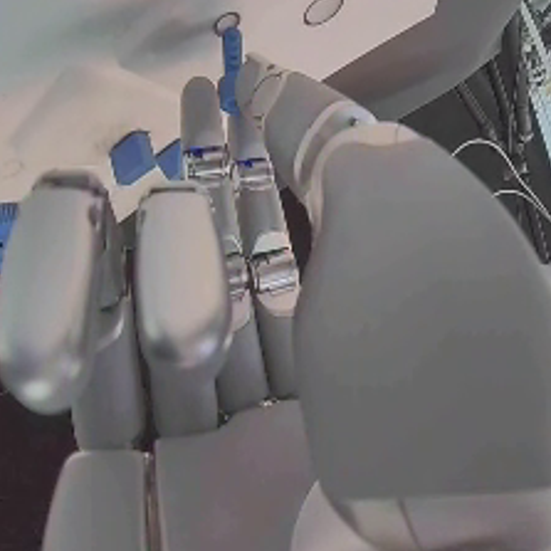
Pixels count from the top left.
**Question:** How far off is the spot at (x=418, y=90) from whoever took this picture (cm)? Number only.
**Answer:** 42.3

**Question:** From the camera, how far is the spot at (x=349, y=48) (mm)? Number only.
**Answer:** 197

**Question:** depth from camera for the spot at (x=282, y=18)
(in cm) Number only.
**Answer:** 13.3

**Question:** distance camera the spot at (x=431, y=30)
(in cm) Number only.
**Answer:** 23.2

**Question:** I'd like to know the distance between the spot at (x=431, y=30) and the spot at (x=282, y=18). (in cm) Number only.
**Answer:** 18.0

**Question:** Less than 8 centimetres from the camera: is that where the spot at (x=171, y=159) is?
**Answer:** no

